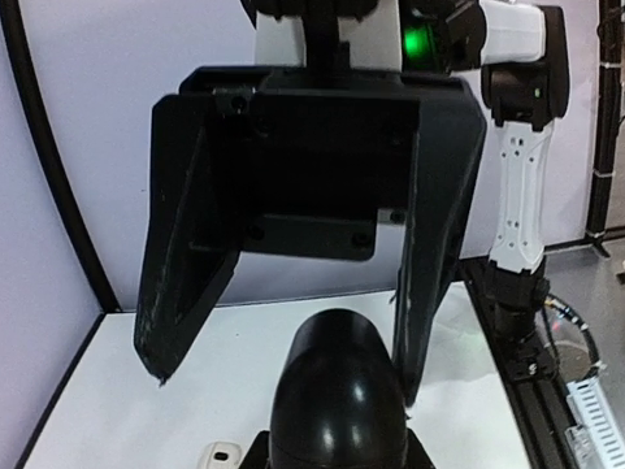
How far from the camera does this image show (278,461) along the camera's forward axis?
71mm

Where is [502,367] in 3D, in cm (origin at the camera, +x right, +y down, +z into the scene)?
(26.7, 19.0, 57.5)

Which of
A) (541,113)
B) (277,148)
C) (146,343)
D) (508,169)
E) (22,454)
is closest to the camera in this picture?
(146,343)

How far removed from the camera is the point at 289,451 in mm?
70

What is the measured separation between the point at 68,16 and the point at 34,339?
1.830ft

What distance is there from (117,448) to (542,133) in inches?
26.87

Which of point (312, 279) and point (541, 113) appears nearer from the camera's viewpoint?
point (541, 113)

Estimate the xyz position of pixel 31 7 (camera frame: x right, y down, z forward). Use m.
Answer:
(-0.495, -0.391, 0.602)

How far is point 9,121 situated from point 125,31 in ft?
0.85

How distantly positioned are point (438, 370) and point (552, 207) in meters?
0.40

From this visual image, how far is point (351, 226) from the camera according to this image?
15.6 centimetres

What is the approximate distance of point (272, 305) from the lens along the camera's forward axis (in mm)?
795

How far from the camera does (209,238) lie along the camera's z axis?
135 mm

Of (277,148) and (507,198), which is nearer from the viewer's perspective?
(277,148)

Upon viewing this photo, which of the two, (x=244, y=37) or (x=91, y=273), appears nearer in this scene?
(x=244, y=37)

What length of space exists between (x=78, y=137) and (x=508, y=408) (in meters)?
0.82

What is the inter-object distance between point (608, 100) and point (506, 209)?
1.162 ft

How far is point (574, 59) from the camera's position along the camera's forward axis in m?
0.62

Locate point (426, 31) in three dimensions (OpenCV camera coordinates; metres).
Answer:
(0.062, -0.110, 0.221)

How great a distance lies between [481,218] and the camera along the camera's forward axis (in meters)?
0.78

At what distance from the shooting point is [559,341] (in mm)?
583

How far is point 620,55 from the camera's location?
0.57 m

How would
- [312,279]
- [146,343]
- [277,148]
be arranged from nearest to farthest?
1. [146,343]
2. [277,148]
3. [312,279]
